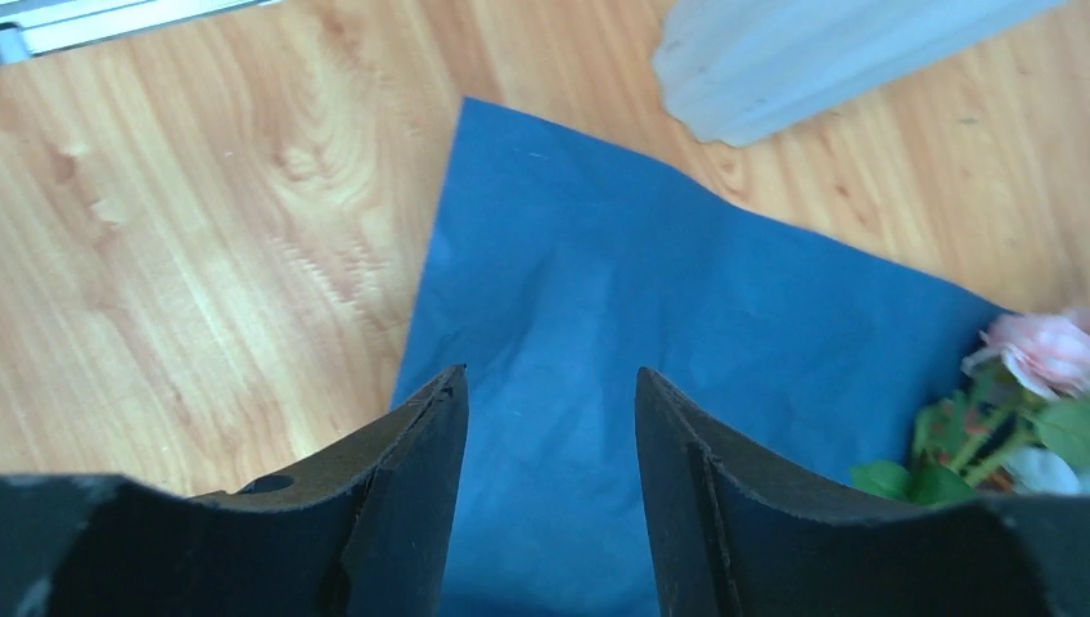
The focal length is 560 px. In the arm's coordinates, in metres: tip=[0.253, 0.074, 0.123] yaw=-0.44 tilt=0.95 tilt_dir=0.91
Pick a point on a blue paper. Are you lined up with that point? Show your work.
Blue paper: at (603, 275)
Going straight down, the gripper lands at: (484, 360)
Error right in the picture ≈ 0.054 m
Error up in the picture ≈ 0.039 m
Picture right, in the arm's axes = (cos(yaw), sin(yaw)) = (cos(-0.44), sin(-0.44)) = (0.905, -0.426)
Picture up, in the arm's axes = (-sin(yaw), cos(yaw)) = (0.426, 0.905)
Move = error right · picture right + error up · picture up = 0.054 · (0.905, -0.426) + 0.039 · (0.426, 0.905) = (0.065, 0.012) m
New position = tip + move = (0.253, 0.074) + (0.065, 0.012) = (0.318, 0.086) m
Length of the move = √(0.065² + 0.012²) = 0.066 m
Lined up (within 0.02 m)? 0.066 ≥ 0.02, so no
